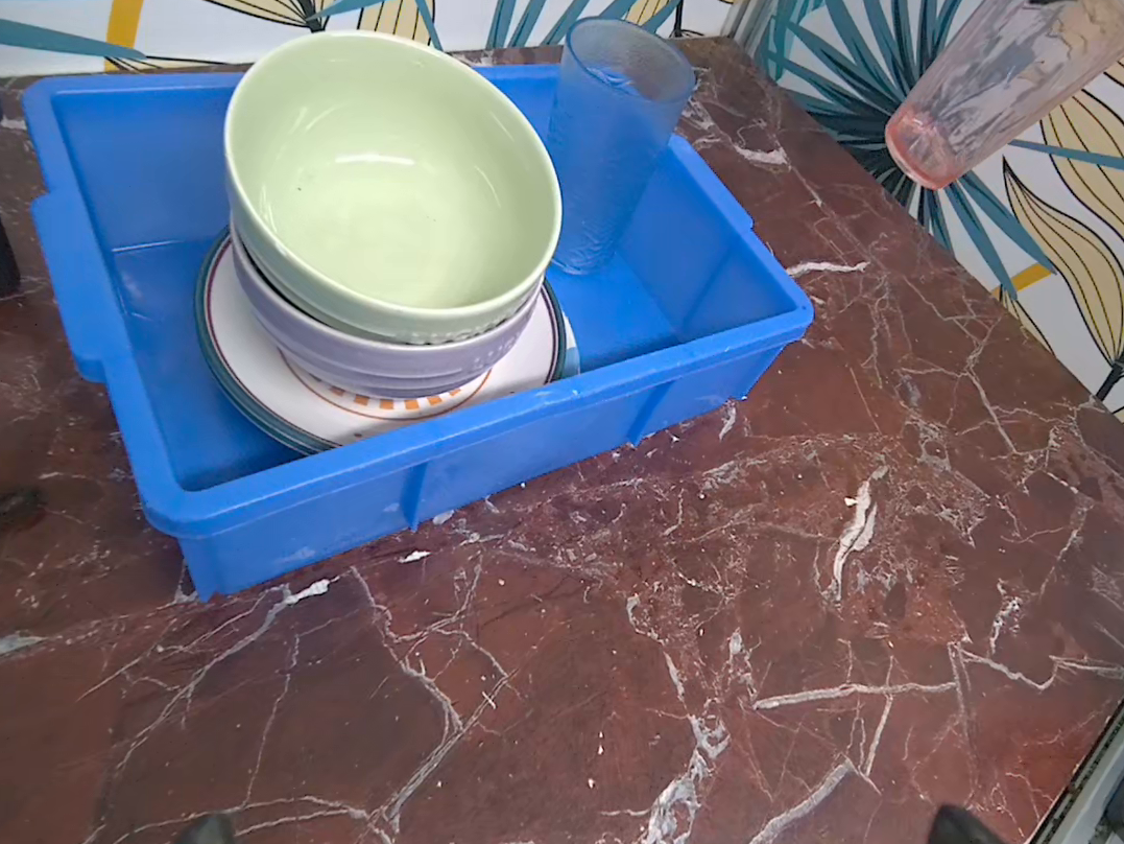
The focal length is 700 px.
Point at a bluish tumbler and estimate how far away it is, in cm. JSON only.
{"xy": [598, 135], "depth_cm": 43.9}
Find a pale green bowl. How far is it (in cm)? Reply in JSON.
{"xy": [389, 169], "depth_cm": 38.7}
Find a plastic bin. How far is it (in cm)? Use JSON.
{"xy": [689, 313], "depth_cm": 50.3}
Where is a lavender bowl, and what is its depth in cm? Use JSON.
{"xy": [368, 366], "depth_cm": 32.5}
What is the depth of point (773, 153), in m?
0.730
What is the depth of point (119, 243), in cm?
40.7
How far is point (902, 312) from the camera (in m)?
0.642
